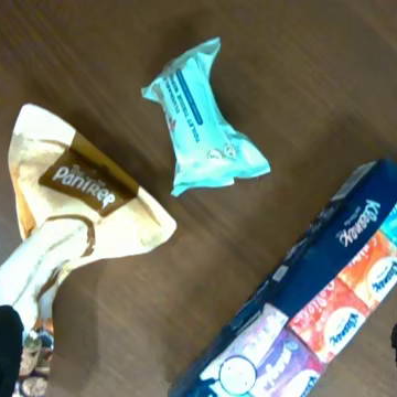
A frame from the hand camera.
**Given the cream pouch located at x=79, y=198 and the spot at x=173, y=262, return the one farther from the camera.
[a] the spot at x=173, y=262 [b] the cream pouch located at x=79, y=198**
a

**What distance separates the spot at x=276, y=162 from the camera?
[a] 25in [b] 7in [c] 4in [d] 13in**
d

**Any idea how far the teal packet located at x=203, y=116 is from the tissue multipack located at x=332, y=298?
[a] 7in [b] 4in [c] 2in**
a

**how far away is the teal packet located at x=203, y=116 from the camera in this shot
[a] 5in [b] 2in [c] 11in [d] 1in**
c

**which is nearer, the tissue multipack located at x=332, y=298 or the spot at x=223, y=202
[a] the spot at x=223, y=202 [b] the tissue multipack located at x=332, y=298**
b

